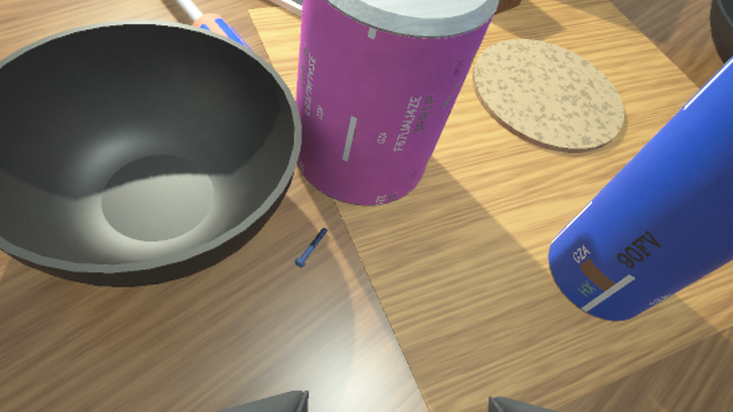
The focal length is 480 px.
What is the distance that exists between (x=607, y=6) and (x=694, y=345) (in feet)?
0.945

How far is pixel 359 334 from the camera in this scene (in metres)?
0.213

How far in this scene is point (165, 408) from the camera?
182 millimetres

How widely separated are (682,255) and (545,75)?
0.602 feet

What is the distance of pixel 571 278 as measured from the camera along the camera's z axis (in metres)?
0.230

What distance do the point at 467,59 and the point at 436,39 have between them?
0.025m

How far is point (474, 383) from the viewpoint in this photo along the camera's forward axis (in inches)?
8.23

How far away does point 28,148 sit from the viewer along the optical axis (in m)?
0.209

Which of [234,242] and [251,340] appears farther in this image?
[251,340]

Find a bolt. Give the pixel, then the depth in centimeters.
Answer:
(310, 248), 22.9 centimeters

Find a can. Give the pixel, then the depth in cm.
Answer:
(682, 195), 17.2 cm

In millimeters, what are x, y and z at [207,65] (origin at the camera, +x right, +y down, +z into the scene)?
(-79, -69, 238)

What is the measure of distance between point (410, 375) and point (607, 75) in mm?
268

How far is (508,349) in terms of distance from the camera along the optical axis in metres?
0.221

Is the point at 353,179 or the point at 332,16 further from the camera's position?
the point at 353,179

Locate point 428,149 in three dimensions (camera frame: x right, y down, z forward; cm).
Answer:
(2.9, -2.6, 23.0)

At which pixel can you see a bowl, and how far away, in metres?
(122, 152), 0.239 metres

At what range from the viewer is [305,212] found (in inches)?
9.61

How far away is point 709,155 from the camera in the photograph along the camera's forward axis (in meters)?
0.160

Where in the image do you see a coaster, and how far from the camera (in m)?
[548,95], 0.322 m

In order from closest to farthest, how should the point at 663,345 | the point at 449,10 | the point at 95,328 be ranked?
1. the point at 449,10
2. the point at 95,328
3. the point at 663,345
